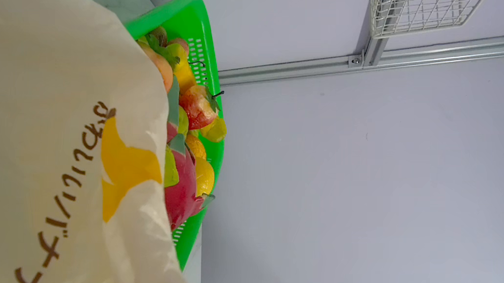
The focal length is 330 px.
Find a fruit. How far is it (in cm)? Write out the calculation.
Location: (196, 100)
Opposite edges: (190, 88), (205, 125)
Apparent span = sqrt((205 - 190)**2 + (125 - 88)**2) = 40 px
True span ~ 5.7 cm
Depth = focal length * true span / apparent span = 330 * 5.7 / 40 = 47.0 cm
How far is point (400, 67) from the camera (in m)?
0.757
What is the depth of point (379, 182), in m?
0.756
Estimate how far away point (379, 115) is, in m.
0.764
